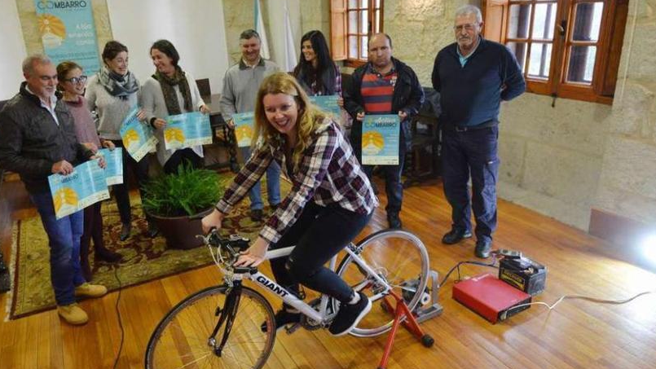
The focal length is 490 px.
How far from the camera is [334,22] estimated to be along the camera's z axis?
626 centimetres

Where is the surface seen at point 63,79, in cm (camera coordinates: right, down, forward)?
(-149, -59, 276)

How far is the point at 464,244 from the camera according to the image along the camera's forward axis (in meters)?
3.42

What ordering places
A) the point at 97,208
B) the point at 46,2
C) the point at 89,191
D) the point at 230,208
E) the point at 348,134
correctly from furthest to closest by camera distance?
the point at 46,2
the point at 348,134
the point at 97,208
the point at 89,191
the point at 230,208

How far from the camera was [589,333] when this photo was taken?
243cm

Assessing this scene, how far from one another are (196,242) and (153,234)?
1.51ft

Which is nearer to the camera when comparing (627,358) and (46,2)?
(627,358)

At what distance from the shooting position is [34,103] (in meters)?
2.31

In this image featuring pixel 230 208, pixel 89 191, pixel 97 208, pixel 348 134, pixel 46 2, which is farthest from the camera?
pixel 46 2

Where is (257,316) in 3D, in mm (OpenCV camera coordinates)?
(-318, 592, 2182)

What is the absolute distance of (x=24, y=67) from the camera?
2.25 meters

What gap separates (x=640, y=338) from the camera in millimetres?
2375

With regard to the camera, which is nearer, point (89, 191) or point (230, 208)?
point (230, 208)

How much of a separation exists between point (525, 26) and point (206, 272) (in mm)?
3187

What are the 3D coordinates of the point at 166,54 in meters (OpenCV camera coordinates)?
(-1.04, -0.84, 3.17)

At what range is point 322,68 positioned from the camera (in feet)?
11.5

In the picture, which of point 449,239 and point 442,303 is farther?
point 449,239

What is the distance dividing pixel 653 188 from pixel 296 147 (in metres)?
2.51

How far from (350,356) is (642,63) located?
8.15 ft

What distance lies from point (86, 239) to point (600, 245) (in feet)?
11.0

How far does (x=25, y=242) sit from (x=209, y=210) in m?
1.55

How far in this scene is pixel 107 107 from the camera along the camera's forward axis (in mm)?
3229

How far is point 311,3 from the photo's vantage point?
6.33 metres
